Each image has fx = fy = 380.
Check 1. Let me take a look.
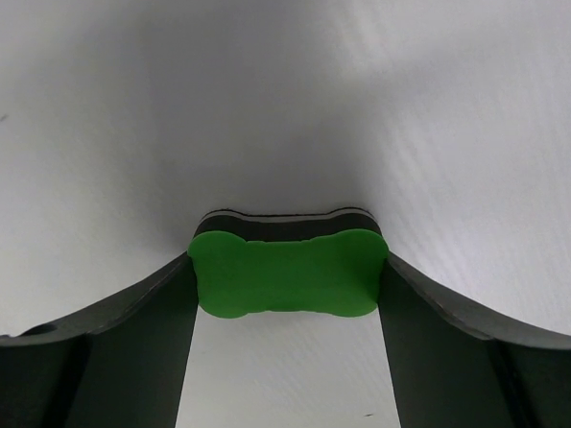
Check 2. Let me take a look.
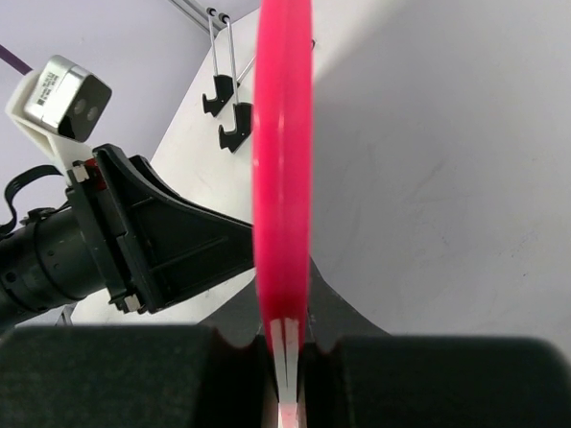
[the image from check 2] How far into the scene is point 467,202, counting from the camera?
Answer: 23.8 centimetres
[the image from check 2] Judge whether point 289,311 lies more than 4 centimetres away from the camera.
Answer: yes
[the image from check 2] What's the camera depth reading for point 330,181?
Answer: 34.6 centimetres
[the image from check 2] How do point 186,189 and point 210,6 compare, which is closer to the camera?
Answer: point 186,189
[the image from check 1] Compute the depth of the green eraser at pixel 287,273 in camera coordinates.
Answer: 13.8 centimetres
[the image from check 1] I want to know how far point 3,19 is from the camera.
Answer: 11.4 centimetres
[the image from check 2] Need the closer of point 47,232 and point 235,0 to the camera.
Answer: point 47,232
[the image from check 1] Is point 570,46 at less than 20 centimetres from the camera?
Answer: yes
